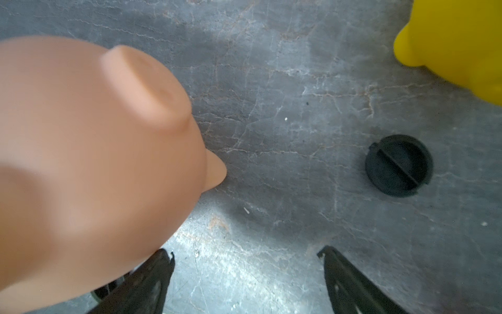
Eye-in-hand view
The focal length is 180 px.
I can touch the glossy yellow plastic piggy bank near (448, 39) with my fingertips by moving 0.095 meters to the right, 0.097 meters up and 0.035 meters forward.
